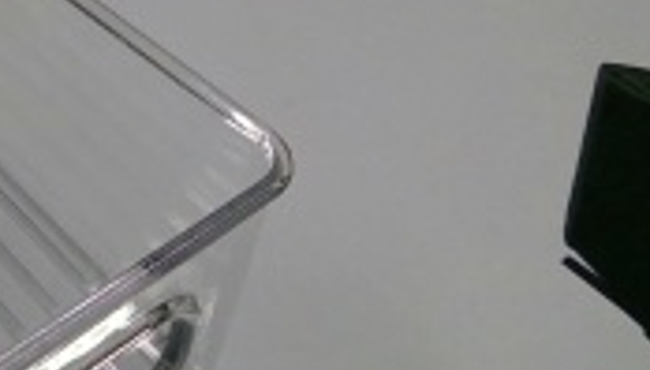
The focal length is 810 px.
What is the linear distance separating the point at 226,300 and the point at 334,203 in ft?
0.292

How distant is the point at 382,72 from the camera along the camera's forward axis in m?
0.284

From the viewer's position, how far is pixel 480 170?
26.0 centimetres

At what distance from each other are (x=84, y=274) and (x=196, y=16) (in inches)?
4.71

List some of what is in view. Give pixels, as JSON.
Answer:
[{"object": "tray", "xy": [173, 211]}]

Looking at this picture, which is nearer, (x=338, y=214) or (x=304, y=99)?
(x=338, y=214)

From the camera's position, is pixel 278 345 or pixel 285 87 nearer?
pixel 278 345

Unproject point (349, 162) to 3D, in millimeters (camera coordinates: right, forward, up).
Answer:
(6, 249, 7)

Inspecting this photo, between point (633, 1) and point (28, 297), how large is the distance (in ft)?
0.903

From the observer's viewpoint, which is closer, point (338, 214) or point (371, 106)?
point (338, 214)

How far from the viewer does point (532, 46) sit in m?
0.316

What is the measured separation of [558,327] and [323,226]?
0.205 ft

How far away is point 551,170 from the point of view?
0.268 m

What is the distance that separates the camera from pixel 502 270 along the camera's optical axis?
23.4 centimetres

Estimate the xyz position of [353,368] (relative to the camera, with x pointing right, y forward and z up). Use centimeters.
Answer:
(0.5, 20.0, -4.2)

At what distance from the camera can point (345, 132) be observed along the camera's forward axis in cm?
25.7

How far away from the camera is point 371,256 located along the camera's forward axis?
22.5 cm

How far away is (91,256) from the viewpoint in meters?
0.199
